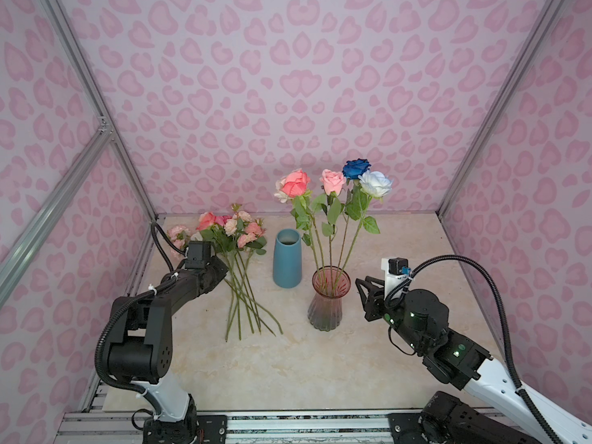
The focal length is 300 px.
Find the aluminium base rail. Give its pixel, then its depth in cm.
(219, 438), 73.5 cm
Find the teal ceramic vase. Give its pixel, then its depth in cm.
(287, 257), 91.2 cm
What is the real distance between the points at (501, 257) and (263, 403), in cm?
84.9
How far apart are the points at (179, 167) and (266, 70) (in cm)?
45.9
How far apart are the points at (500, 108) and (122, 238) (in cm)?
128.8
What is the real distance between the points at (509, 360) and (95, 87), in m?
1.161
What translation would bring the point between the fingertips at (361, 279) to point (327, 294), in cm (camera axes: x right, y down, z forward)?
-7.9, 3.9, 1.4
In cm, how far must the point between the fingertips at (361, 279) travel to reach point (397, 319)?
14.6
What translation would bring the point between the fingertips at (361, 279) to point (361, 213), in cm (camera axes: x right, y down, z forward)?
-0.4, -15.9, -1.9
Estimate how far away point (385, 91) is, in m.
0.902
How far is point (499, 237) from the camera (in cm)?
95.9
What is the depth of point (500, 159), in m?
0.947
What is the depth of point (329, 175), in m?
0.714
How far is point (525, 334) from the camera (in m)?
0.863
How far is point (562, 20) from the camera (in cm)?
72.8
